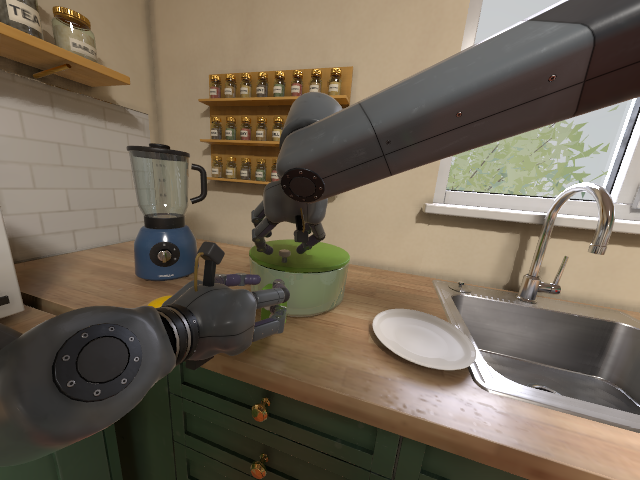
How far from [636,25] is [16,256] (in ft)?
4.193

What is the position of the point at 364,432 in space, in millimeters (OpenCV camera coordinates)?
(79, 343, 422)

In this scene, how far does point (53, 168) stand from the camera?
0.785m

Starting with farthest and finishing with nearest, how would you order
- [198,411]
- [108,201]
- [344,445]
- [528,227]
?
[108,201]
[528,227]
[198,411]
[344,445]

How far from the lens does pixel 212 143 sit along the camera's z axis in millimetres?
1009

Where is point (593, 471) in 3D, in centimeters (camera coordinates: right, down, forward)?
(32.7, 27.7, 28.4)

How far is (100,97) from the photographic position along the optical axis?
886mm

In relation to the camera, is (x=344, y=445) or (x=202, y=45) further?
(x=202, y=45)

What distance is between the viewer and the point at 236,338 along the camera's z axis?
0.258 metres

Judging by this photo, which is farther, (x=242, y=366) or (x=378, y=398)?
(x=242, y=366)

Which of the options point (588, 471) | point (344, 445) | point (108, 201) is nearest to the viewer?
point (588, 471)

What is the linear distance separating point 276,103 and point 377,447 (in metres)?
1.034

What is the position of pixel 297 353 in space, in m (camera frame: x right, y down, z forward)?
(-0.042, 0.211, 0.440)

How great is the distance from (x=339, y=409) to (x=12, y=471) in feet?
1.742

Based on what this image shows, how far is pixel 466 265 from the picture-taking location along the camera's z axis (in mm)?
844

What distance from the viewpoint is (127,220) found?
3.378 ft

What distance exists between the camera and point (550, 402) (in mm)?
372

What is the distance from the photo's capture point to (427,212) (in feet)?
2.601

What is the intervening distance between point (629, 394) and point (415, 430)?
29.29 inches

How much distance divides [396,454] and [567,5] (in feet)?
1.982

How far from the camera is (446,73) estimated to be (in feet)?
0.602

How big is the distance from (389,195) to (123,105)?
1.123 meters

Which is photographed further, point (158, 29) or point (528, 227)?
point (158, 29)
